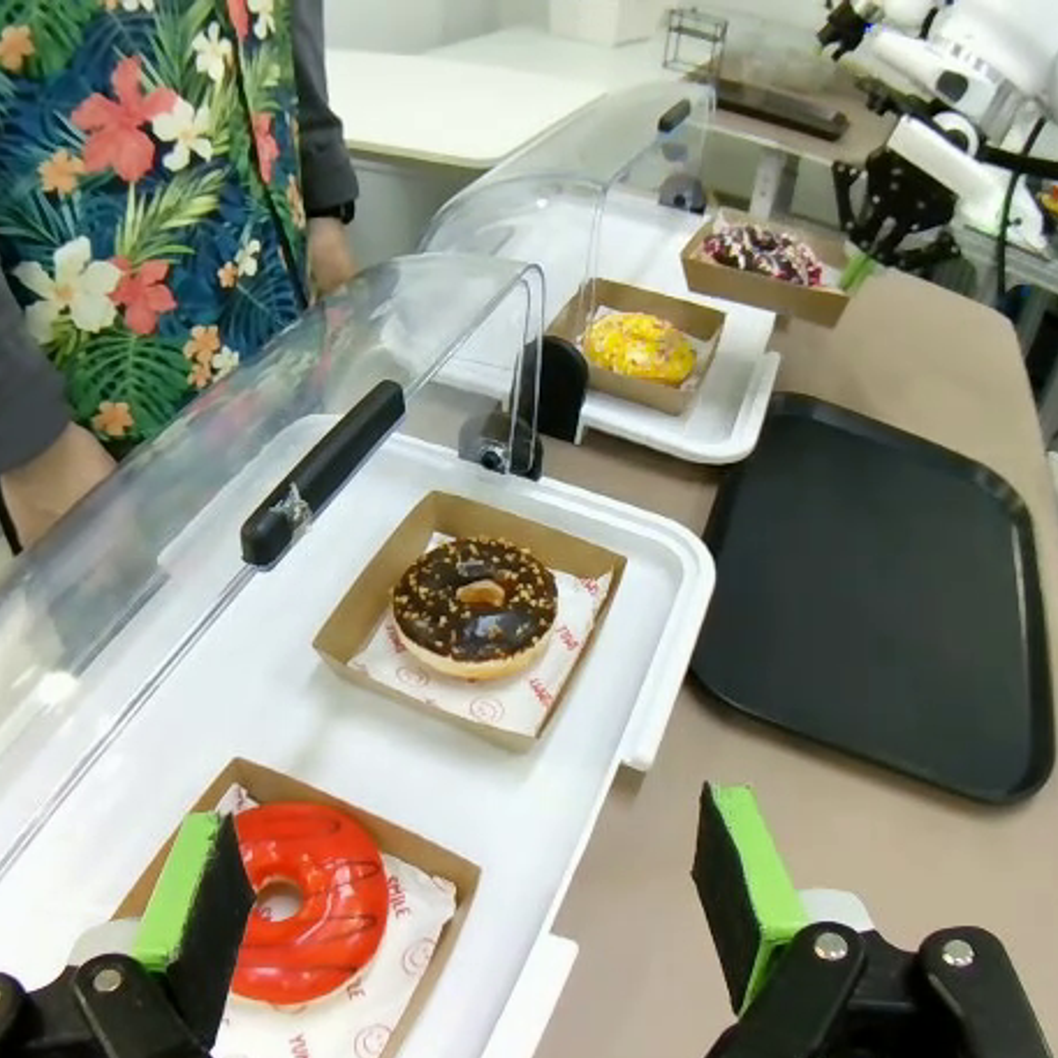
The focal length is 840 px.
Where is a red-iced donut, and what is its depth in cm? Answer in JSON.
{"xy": [302, 846], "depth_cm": 34.9}
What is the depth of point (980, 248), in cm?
140.2
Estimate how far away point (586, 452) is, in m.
0.608
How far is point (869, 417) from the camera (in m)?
0.656
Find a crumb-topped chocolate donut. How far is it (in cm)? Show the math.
Position in the image: (478, 600)
Opposite edges: (392, 607), (556, 607)
Size in pixels = 556 - 392 = 164 px
True size: about 9.1 cm
Depth = focal length * true size / size in pixels = 840 * 9.1 / 164 = 46.6 cm
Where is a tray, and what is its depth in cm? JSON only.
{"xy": [878, 614], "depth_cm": 49.7}
